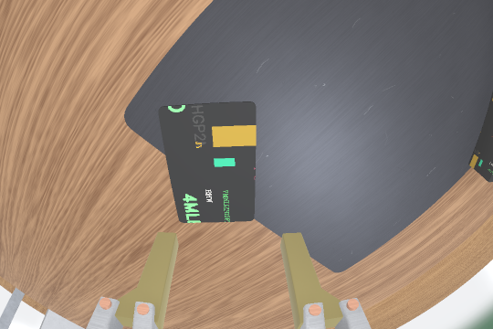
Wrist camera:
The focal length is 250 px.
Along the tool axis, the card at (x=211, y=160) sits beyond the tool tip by 5.0 centimeters.
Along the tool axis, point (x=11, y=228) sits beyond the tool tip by 5.0 centimeters.
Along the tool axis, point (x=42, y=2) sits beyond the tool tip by 4.9 centimeters.
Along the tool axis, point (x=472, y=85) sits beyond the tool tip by 5.1 centimeters.
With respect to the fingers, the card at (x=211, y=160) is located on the left.
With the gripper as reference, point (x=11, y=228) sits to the left.
